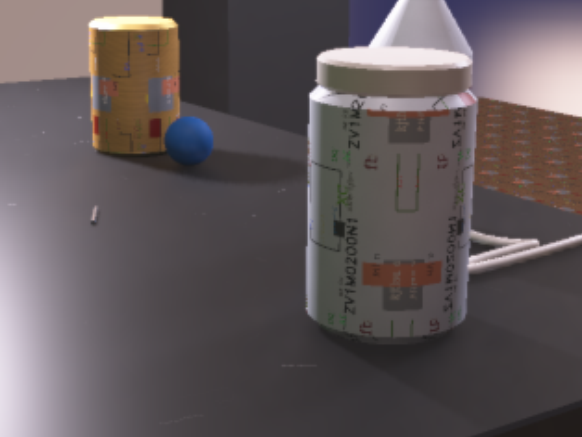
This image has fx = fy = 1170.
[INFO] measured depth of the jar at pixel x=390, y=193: 54.3 centimetres
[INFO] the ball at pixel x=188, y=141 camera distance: 93.0 centimetres
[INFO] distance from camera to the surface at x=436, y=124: 53.8 centimetres
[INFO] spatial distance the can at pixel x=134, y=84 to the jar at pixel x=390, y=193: 46.4 centimetres
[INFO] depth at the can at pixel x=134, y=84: 96.1 centimetres
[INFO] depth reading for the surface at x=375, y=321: 56.0 centimetres
